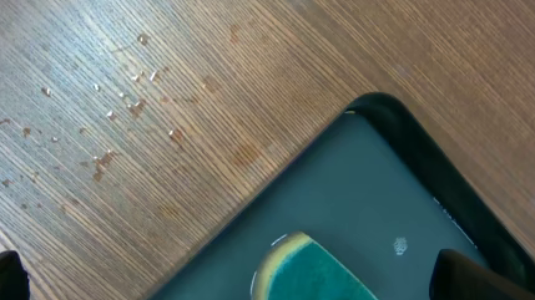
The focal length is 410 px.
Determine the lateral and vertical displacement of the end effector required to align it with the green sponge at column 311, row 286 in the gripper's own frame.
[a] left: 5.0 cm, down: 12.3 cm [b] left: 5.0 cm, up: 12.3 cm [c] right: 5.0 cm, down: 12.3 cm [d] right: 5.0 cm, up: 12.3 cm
c
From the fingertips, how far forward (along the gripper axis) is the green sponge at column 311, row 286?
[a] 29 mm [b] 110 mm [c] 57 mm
b
